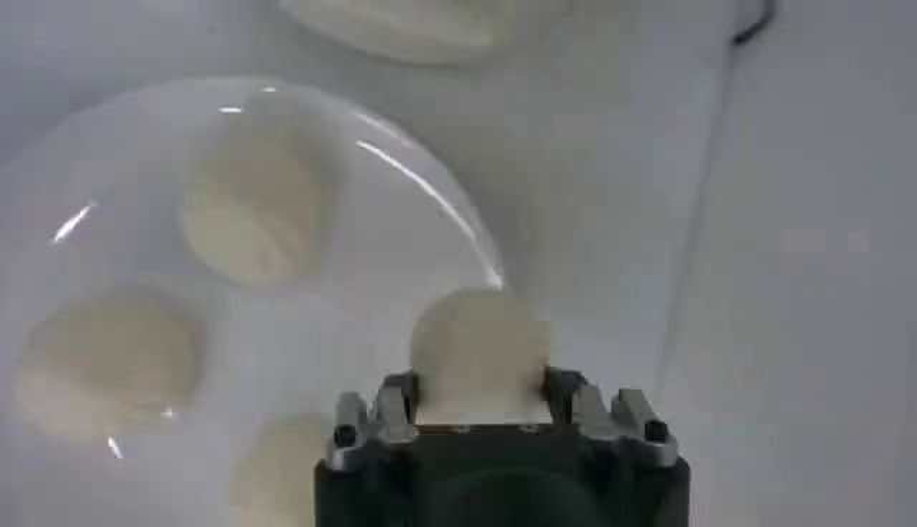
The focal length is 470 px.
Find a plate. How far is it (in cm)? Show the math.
Location: (301, 342)
Edge pixels: (251, 79), (251, 443)
Size in the image = 443 - 79 = 364 px
Actual size ~ 20.4 cm
Distance = focal length * actual size / size in the image = 470 * 20.4 / 364 = 26.3 cm
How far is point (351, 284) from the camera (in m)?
0.282
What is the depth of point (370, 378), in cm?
28.7
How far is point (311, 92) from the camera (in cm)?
25.6
